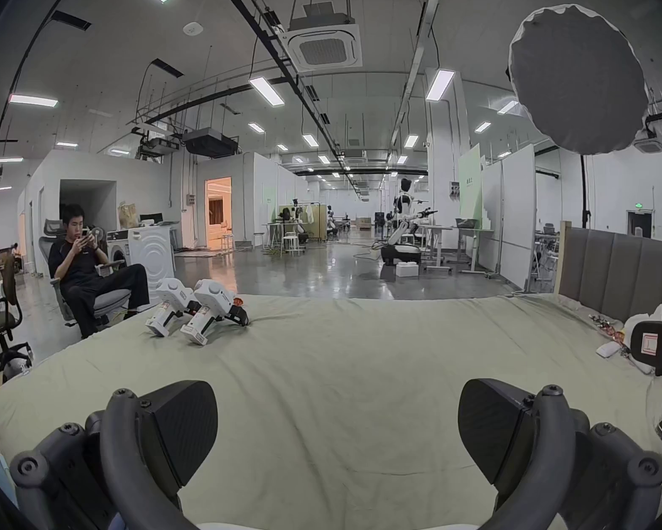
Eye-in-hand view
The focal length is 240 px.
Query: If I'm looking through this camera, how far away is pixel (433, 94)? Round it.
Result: 364 cm
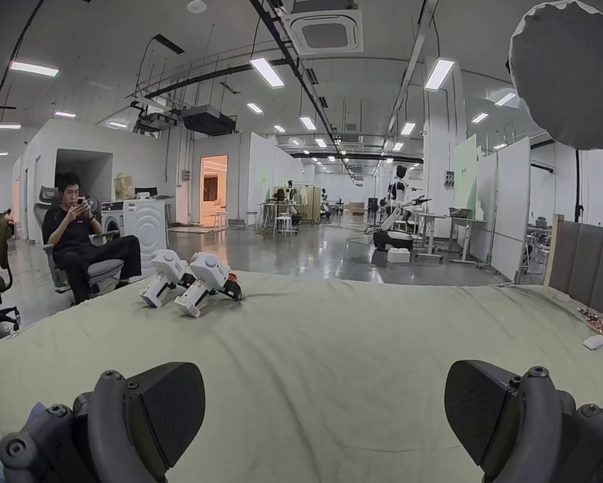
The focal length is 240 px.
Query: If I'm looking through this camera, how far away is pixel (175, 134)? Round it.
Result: 637 cm
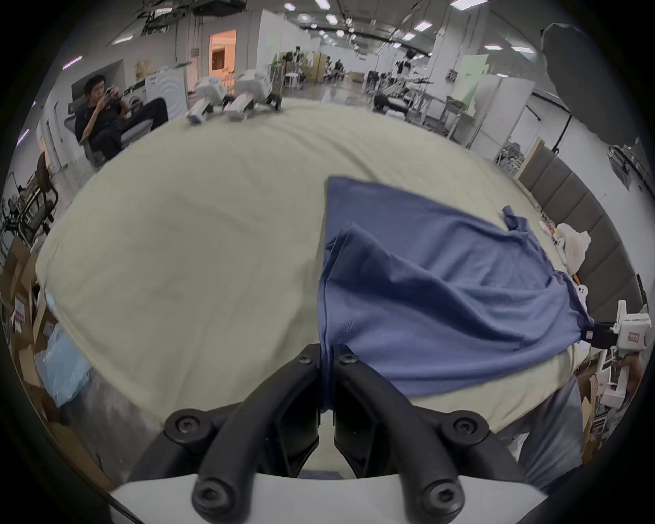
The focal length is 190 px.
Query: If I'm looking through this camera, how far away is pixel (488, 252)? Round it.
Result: 25 cm
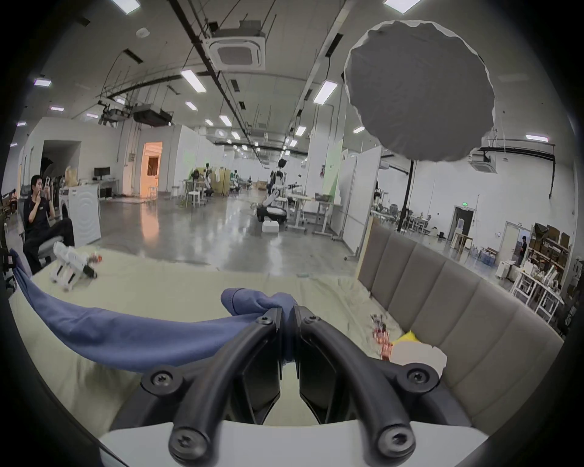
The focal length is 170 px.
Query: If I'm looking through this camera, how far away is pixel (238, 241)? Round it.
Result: 256 cm
